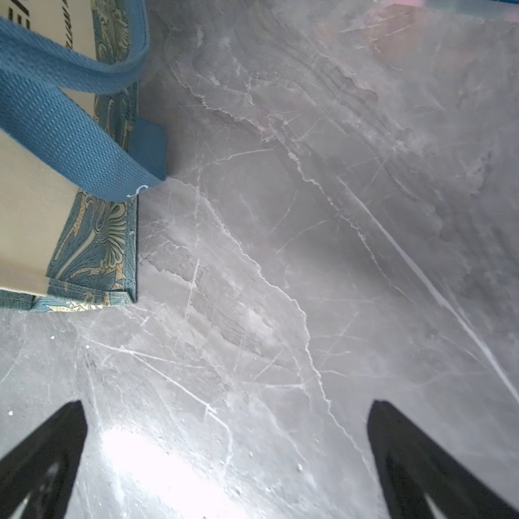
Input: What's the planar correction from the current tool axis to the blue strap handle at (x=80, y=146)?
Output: left 7.5 cm and up 6.6 cm
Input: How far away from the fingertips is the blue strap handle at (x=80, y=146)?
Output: 14.0 cm
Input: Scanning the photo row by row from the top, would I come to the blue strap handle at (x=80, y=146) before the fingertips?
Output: yes
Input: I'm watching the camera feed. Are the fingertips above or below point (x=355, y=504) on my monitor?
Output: above
